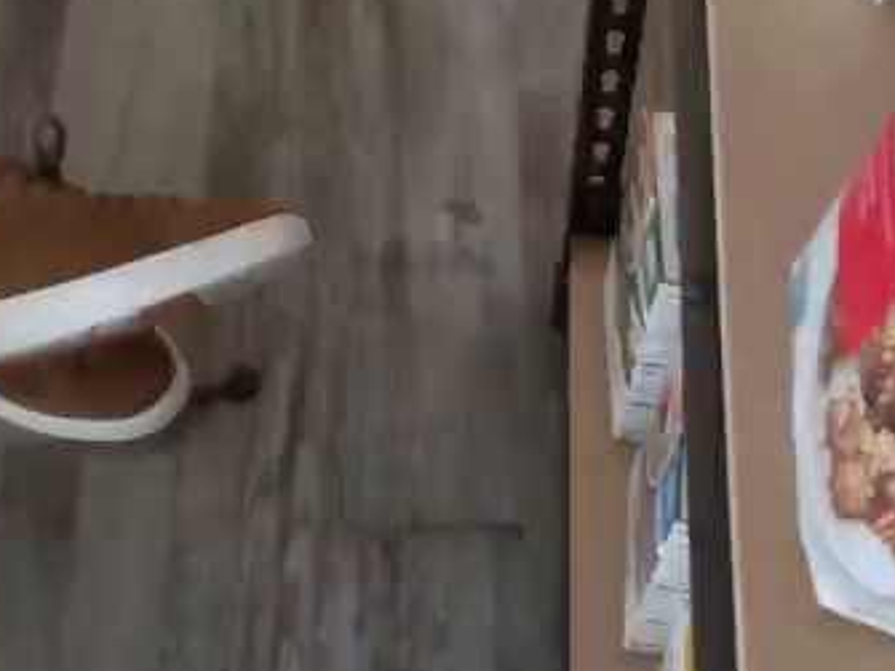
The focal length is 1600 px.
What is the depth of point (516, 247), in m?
1.29
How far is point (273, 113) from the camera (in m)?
1.33
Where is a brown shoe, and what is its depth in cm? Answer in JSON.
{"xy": [49, 263], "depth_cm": 106.8}
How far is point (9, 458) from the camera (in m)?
1.17
